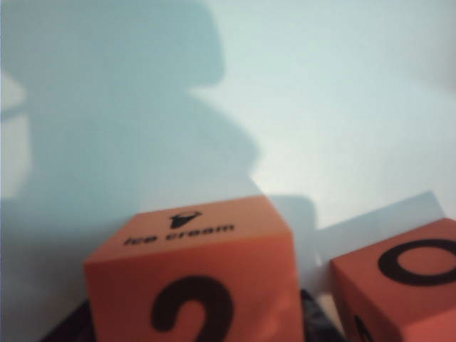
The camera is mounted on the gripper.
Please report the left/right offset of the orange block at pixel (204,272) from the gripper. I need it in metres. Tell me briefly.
About 0.002 metres to the right.
